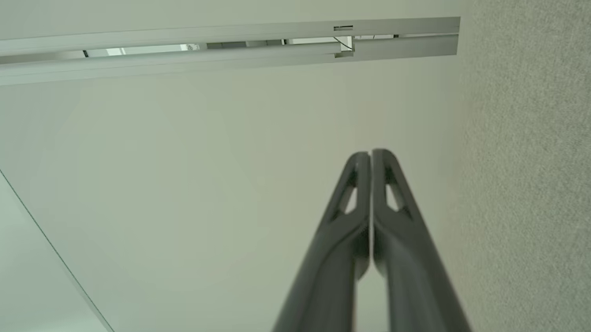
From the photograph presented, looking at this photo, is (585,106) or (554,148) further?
(554,148)

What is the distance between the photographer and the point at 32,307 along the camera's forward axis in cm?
121.2

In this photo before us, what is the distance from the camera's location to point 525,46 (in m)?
0.230

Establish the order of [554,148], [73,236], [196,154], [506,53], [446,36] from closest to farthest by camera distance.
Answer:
1. [554,148]
2. [506,53]
3. [446,36]
4. [196,154]
5. [73,236]

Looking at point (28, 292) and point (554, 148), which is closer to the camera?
point (554, 148)

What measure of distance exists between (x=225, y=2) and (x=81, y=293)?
0.920 m

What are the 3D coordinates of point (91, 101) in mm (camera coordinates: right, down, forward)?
(-400, -131, 829)

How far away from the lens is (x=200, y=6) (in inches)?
27.33

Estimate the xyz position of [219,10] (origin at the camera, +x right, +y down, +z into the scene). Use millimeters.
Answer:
(-133, -276, 696)

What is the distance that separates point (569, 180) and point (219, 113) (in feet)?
2.314

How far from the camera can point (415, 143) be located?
2.728 feet

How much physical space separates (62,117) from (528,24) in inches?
34.74

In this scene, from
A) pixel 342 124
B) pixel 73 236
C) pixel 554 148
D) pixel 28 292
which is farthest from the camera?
pixel 28 292

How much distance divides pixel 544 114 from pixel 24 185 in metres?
1.070

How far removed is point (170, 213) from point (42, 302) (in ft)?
1.672

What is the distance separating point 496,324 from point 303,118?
0.572m

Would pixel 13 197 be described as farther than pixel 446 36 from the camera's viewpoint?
Yes

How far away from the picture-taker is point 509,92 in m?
0.257

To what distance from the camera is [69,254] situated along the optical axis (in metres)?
1.101

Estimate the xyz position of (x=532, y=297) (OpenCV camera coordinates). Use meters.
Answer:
(0.159, 0.090, 0.250)

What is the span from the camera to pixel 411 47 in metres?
0.702

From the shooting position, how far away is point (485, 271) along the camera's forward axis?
0.329 meters

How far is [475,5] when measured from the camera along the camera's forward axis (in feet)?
1.050
